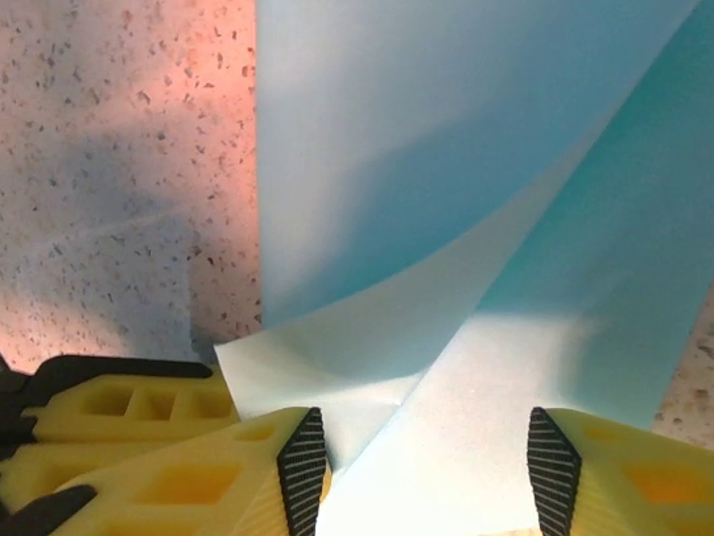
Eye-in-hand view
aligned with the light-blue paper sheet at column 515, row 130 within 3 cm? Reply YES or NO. NO
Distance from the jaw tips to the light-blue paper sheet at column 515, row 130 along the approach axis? 2.0 cm
